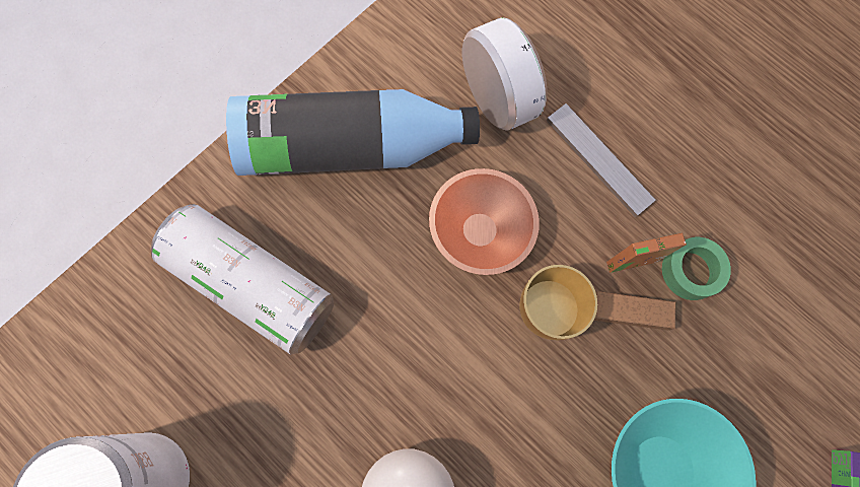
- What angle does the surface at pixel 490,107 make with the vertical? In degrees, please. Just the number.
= 0
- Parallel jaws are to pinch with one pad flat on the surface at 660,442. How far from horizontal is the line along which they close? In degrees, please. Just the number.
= 89
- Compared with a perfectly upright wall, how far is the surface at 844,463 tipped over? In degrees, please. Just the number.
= 0
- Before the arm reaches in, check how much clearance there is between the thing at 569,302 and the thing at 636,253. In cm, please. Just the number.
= 3
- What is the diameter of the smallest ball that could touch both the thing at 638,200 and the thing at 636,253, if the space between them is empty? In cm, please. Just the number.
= 3
